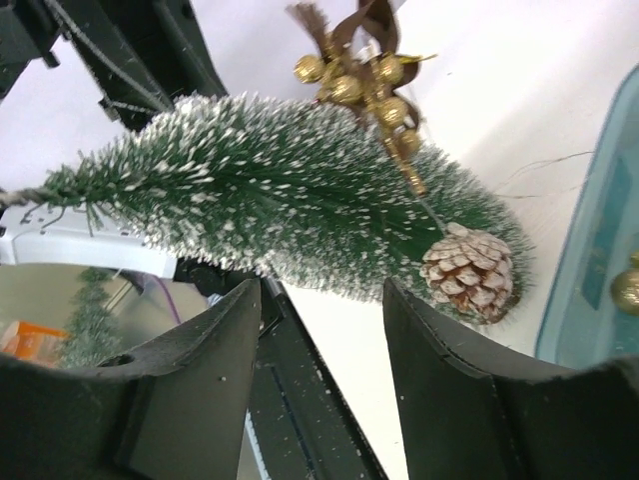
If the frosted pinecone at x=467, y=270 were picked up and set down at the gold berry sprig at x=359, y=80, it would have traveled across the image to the left.
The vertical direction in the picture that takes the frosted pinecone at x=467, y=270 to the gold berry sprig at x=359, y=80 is up.
